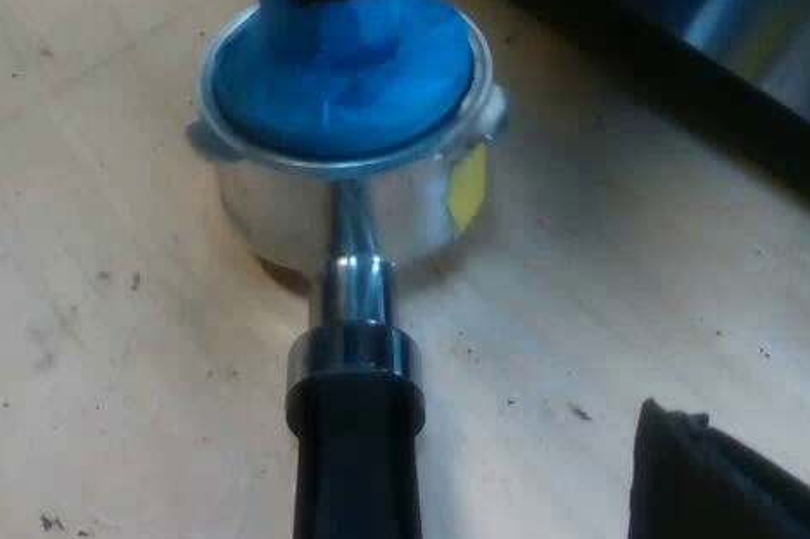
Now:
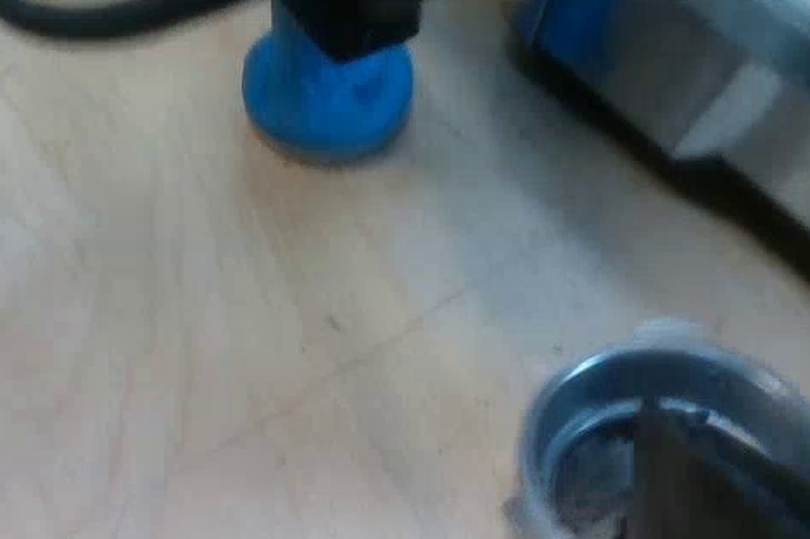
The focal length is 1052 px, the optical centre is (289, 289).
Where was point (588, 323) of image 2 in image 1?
hidden
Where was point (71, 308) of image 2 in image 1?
out of view
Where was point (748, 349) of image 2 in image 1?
hidden
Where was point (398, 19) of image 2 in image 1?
moved
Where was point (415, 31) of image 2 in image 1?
moved
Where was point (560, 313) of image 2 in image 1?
hidden
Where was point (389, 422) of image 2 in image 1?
[103, 127]
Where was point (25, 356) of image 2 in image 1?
out of view
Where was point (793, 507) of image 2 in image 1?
on the gripper
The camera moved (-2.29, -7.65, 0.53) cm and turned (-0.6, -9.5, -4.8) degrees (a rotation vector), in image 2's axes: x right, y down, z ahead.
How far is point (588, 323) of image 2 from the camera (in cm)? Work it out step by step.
Same point in image 1: hidden, so can't triangulate
Depth by eye ≈ 26.6 cm
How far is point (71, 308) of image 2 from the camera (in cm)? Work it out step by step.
Same point in image 1: out of view, so can't triangulate
Depth by eye ≈ 28.5 cm
